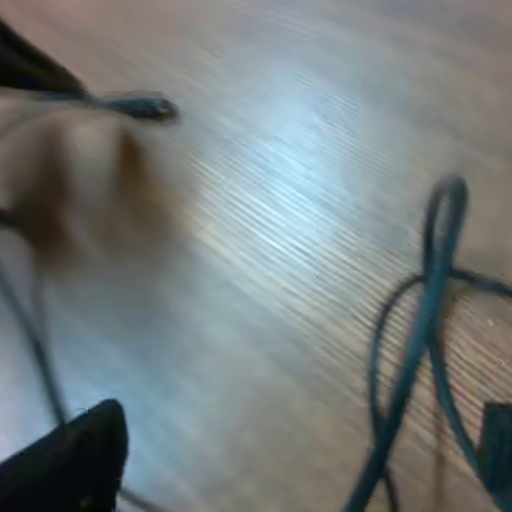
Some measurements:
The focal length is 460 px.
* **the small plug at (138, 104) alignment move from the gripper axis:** 9 centimetres to the left, then 4 centimetres up.
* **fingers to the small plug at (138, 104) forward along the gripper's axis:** 18 centimetres.
